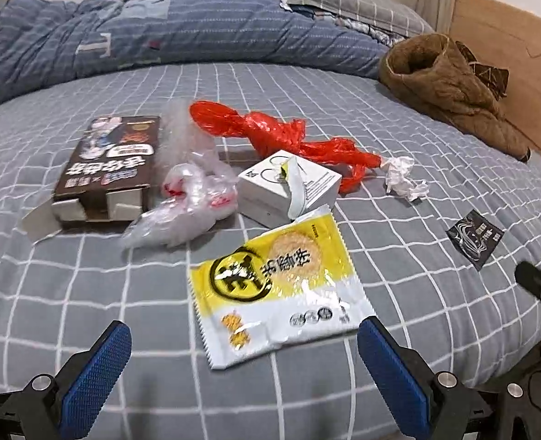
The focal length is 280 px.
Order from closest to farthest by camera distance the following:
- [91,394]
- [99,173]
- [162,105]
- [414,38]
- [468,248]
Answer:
[91,394]
[99,173]
[468,248]
[162,105]
[414,38]

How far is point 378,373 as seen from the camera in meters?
0.089

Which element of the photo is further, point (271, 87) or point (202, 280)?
point (271, 87)

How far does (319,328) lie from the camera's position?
0.166 metres

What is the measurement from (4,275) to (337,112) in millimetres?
561

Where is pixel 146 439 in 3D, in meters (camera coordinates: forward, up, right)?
(0.120, -0.131, -0.072)

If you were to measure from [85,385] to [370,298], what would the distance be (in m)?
0.186

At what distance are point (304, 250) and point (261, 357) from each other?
7.9 cm

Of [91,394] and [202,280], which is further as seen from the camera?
[202,280]

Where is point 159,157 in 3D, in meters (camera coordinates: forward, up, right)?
(0.248, 0.061, -0.103)

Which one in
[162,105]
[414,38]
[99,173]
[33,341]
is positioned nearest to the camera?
[33,341]

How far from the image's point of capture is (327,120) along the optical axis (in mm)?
464

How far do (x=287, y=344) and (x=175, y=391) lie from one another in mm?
74

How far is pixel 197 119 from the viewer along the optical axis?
0.277 meters

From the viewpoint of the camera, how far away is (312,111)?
505mm

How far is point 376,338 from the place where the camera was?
94mm

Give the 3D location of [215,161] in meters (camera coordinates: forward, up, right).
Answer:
(0.234, 0.050, -0.046)

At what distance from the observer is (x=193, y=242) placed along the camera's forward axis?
22.4cm

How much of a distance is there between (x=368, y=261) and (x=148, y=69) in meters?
0.849

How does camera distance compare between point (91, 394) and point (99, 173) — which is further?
point (99, 173)

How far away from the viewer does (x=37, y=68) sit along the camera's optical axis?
58.5cm

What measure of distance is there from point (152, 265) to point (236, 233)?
7.5 centimetres

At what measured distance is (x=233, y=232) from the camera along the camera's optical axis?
23.8cm
